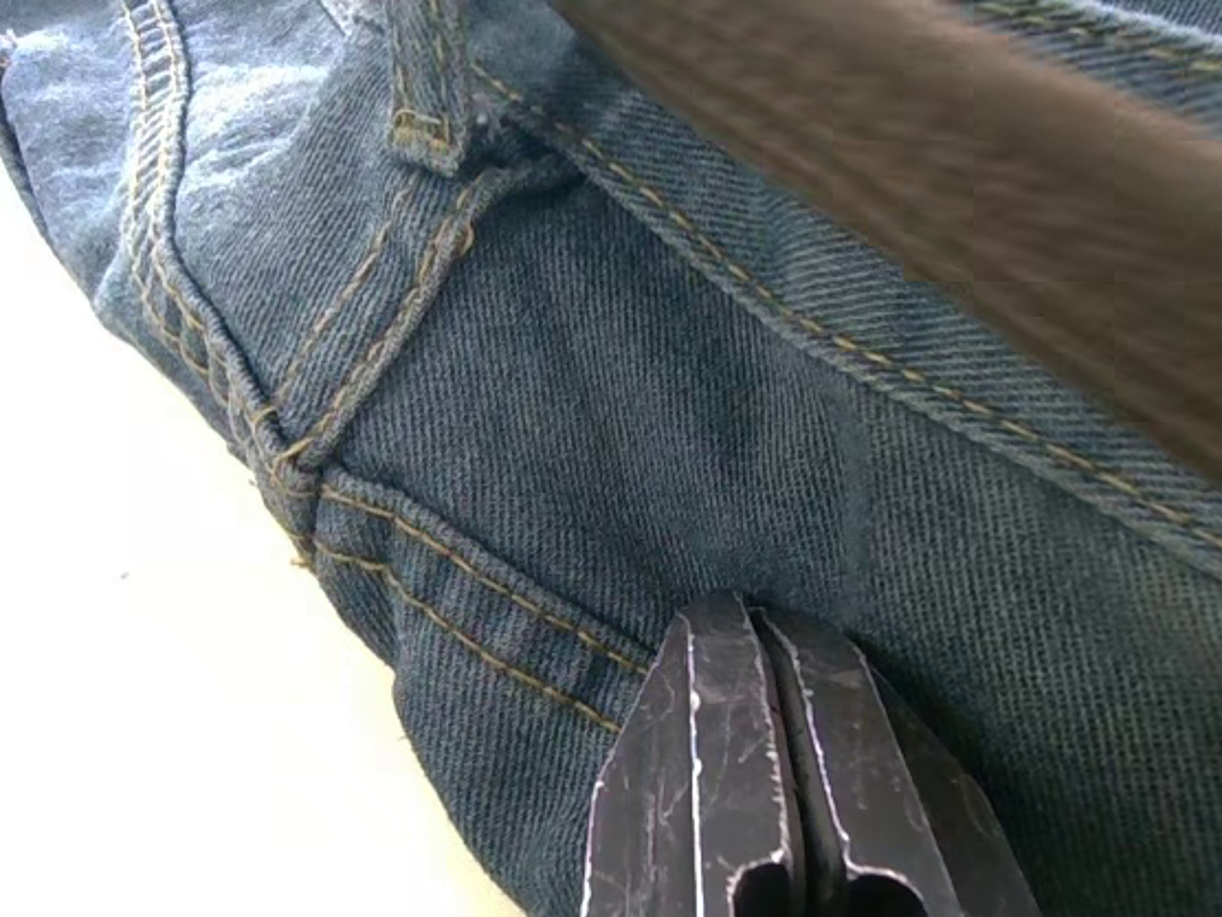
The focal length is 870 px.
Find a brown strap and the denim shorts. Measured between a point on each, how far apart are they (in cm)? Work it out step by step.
Brown strap: at (1212, 291), depth ≈ 6.9 cm
Denim shorts: at (548, 374), depth ≈ 9.9 cm
Gap in the image plane ≈ 5.9 cm
Depth gap = 9.9 - 6.9 = 3.0 cm
Distance = sqrt(gap in the image plane^2 + depth gap^2) = sqrt(5.9^2 + 3.0^2) = 6.6 cm
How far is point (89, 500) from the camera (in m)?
0.15
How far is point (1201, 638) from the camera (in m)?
0.07
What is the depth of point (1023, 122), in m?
0.07
